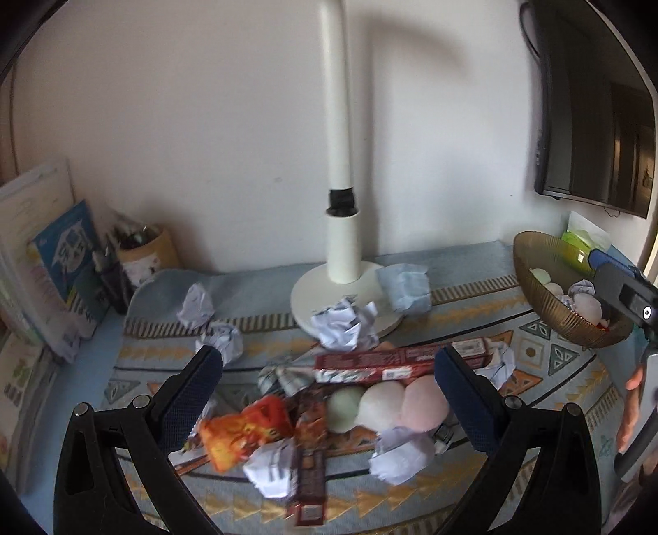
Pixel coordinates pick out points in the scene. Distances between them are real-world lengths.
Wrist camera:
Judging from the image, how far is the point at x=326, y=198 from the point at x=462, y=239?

About 27.7 cm.

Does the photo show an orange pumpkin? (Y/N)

N.

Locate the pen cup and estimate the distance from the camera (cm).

x=144, y=251, 30.3 cm

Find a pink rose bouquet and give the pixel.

Pink rose bouquet not found.

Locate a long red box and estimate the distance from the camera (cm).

x=395, y=362, 20.2 cm

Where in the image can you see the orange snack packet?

x=247, y=432

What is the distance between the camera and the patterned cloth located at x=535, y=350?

About 24.2 cm.

